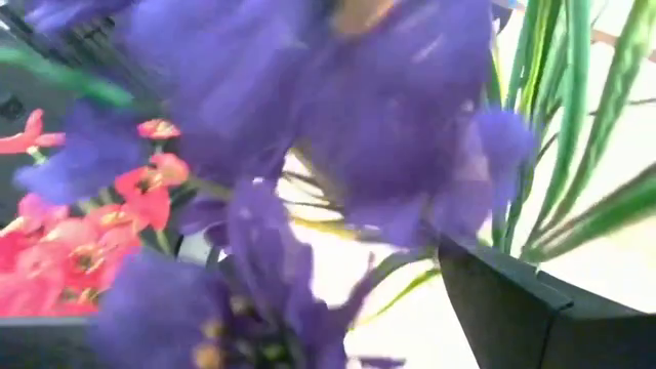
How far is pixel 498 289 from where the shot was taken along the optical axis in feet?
0.243

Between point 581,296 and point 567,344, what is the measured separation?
1.3 cm

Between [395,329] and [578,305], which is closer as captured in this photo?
[578,305]

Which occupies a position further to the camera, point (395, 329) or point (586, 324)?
point (395, 329)

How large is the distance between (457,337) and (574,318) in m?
0.245

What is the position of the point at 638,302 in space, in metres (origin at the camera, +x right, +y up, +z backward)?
(0.204, -0.080, -0.223)

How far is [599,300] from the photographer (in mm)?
63

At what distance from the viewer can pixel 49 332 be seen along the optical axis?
0.035 m

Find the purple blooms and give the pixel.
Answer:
(309, 114)

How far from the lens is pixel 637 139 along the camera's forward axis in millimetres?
296

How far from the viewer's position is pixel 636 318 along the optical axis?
45 millimetres

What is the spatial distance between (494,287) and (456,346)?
0.226m

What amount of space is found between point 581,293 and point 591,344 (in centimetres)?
1.7

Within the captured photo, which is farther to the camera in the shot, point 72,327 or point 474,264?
point 474,264

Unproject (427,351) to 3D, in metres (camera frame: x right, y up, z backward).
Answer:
(0.077, -0.138, -0.275)

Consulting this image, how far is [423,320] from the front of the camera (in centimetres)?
29.4

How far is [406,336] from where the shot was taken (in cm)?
29.4

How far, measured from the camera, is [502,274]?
73 mm
